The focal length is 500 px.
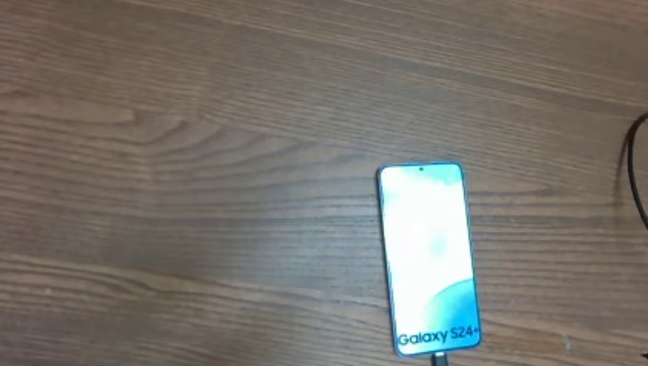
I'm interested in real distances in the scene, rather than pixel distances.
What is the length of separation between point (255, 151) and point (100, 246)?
0.137m

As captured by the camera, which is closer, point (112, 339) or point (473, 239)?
point (112, 339)

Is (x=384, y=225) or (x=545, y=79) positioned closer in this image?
(x=384, y=225)

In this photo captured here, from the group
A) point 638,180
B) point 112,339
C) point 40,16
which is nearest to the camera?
point 112,339

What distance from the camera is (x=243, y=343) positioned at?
0.385 meters

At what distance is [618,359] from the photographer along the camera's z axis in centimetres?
42.0

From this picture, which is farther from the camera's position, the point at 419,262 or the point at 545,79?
the point at 545,79

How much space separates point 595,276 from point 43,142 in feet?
1.554

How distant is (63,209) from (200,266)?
10.8cm

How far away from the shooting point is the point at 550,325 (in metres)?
0.418

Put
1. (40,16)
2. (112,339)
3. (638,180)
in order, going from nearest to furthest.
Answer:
(112,339)
(40,16)
(638,180)

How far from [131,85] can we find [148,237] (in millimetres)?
121

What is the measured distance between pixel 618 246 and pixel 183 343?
39.0cm

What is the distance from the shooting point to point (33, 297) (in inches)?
14.72

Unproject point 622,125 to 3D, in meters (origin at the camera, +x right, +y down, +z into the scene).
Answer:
(0.290, -0.056, 0.465)

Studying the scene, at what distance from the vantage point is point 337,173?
1.377 feet

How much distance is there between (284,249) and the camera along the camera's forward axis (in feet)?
1.319

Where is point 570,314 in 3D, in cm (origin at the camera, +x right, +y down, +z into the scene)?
(22.0, 11.7, 42.2)

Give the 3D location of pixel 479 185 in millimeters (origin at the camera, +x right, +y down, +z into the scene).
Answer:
(138, 2, 434)

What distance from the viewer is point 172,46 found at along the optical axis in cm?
42.3

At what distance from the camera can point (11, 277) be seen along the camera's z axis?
14.75 inches

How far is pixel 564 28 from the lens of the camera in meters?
0.476

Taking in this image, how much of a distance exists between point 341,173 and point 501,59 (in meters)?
0.189
